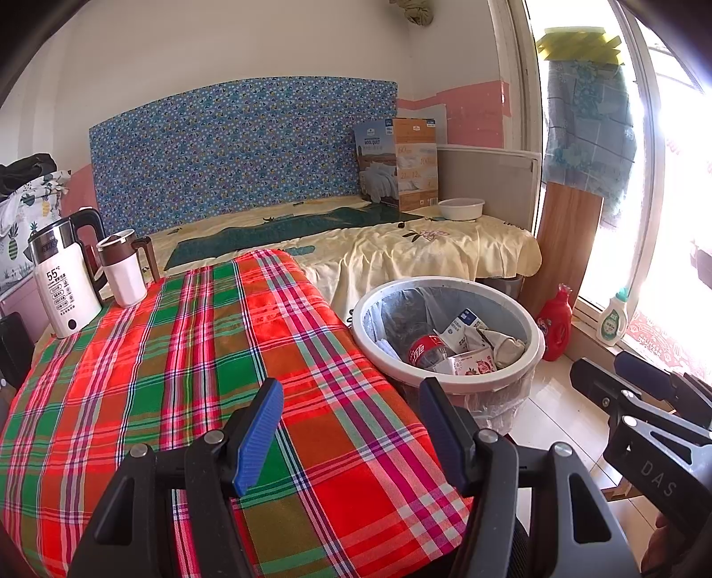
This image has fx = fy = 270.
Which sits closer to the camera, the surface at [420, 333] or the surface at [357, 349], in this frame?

the surface at [357, 349]

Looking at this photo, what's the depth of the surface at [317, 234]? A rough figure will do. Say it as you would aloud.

nine hundred sixty-nine millimetres

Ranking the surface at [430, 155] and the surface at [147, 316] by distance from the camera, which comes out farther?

the surface at [430, 155]

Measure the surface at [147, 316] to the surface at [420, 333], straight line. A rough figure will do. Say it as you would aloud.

four hundred sixty-two millimetres

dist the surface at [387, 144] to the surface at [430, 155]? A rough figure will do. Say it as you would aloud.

two hundred fifty-seven millimetres

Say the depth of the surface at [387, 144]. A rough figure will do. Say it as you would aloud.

one thousand one hundred ninety millimetres

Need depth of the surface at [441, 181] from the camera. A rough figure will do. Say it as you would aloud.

one thousand three hundred ninety-five millimetres

